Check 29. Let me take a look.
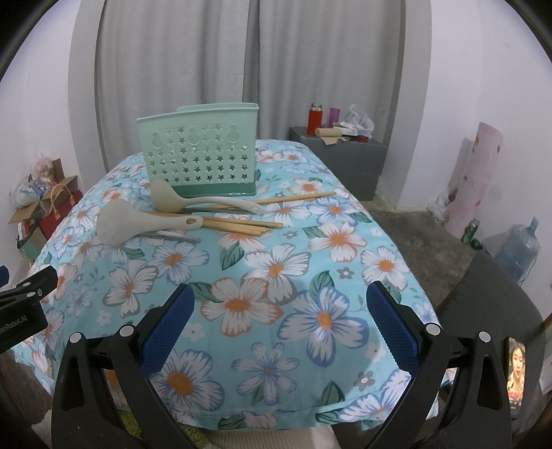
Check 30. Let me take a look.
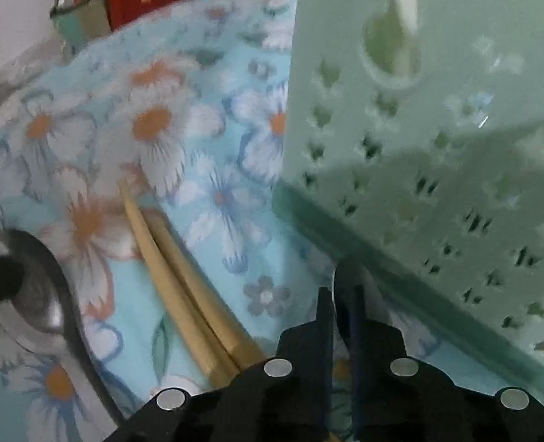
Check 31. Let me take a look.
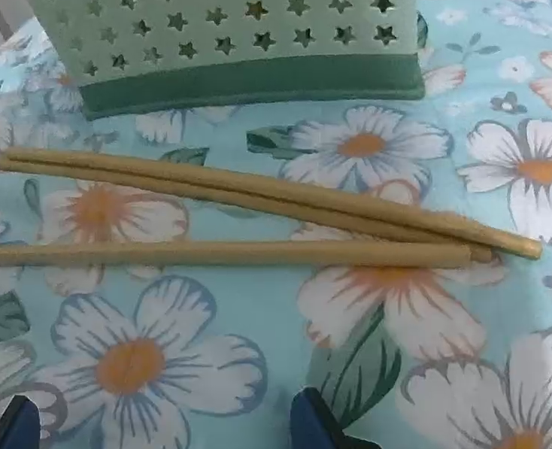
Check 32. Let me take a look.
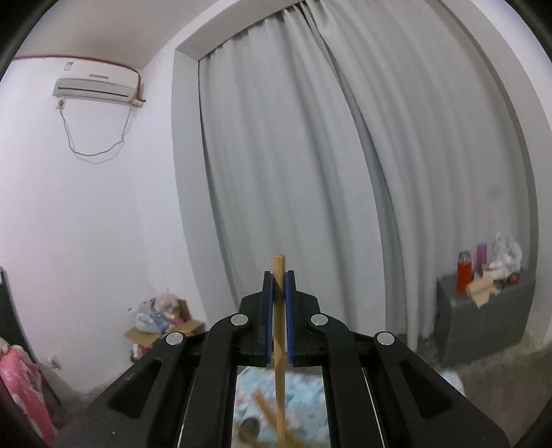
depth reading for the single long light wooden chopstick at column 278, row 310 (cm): 11
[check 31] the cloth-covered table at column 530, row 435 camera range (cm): 11
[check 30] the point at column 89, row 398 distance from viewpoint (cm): 10
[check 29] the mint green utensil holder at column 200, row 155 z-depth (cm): 29
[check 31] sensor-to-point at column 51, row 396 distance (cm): 13
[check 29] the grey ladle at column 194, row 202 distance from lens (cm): 29
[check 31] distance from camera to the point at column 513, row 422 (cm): 11
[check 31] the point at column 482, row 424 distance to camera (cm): 11
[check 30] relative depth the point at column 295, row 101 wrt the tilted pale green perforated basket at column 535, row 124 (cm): 5
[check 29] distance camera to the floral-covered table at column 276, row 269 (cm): 23
